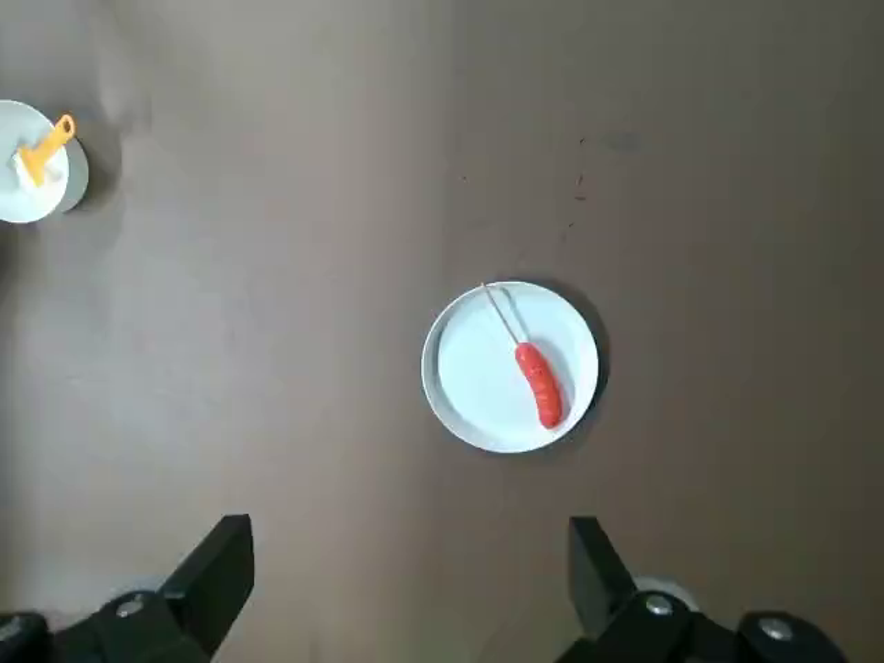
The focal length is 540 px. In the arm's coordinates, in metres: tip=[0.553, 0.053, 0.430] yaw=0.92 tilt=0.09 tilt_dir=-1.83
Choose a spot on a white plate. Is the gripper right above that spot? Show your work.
White plate: at (477, 390)
Going straight down, the gripper lands at: (469, 326)
Gap right in the picture ~ 0.008 m
Gap up in the picture ~ -0.070 m
Picture right, in the arm's axes = (cos(yaw), sin(yaw)) = (cos(0.92), sin(0.92)) = (0.606, 0.796)
Picture up, in the arm's axes = (-sin(yaw), cos(yaw)) = (-0.796, 0.606)
Move = gap right * picture right + gap up * picture up = 0.008 * (0.606, 0.796) + (-0.070) * (-0.796, 0.606) = (0.061, -0.036) m
Target = tip + move = (0.553, 0.053) + (0.061, -0.036) = (0.614, 0.017) m
Length of the move = sqrt(0.061**2 + (-0.036)**2) = 0.071 m
Lined up (within 0.02 m)? 0.071 >= 0.02, so no
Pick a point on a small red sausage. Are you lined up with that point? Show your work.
Small red sausage: at (532, 362)
Going straight down, the gripper lands at: (469, 326)
Gap right in the picture ~ 0.065 m
Gap up in the picture ~ -0.034 m
Picture right, in the arm's axes = (cos(yaw), sin(yaw)) = (cos(0.92), sin(0.92)) = (0.606, 0.796)
Picture up, in the arm's axes = (-sin(yaw), cos(yaw)) = (-0.796, 0.606)
Move = gap right * picture right + gap up * picture up = 0.065 * (0.606, 0.796) + (-0.034) * (-0.796, 0.606) = (0.066, 0.031) m
Target = tip + move = (0.553, 0.053) + (0.066, 0.031) = (0.619, 0.084) m
Length of the move = sqrt(0.066**2 + 0.031**2) = 0.073 m
Lined up (within 0.02 m)? 0.073 >= 0.02, so no
